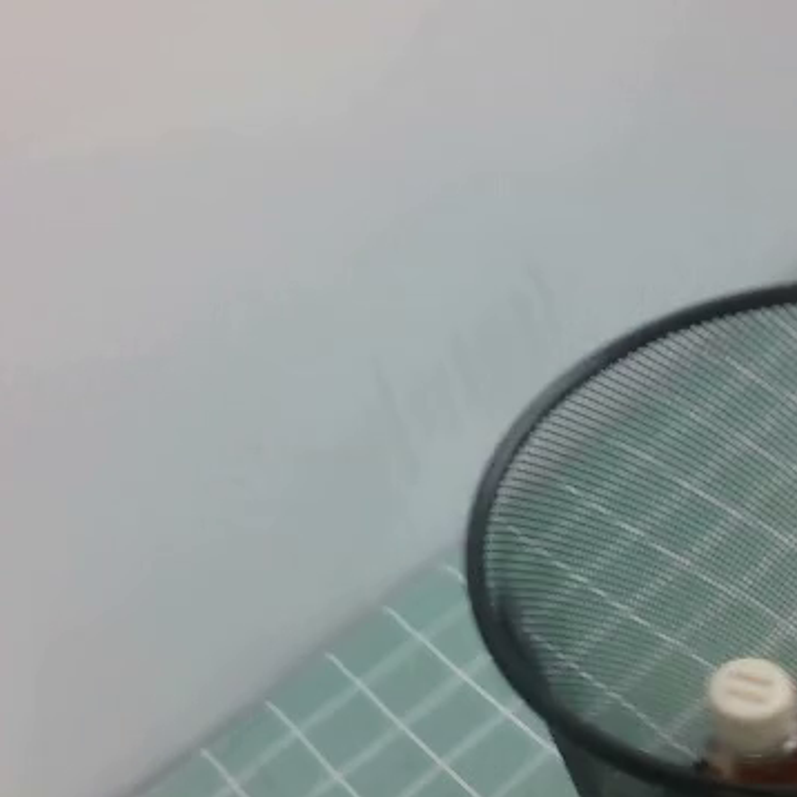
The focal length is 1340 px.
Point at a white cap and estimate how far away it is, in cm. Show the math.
Pixel: (749, 691)
Edges: (747, 660), (758, 751)
Size in the image = sqrt((758 - 747)**2 + (751 - 660)**2) = 92 px
Real size ~ 3.4 cm
Depth = focal length * real size / size in the image = 1340 * 3.4 / 92 = 49.5 cm
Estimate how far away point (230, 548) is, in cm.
74.3
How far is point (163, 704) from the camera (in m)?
0.774
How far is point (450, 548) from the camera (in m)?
0.848
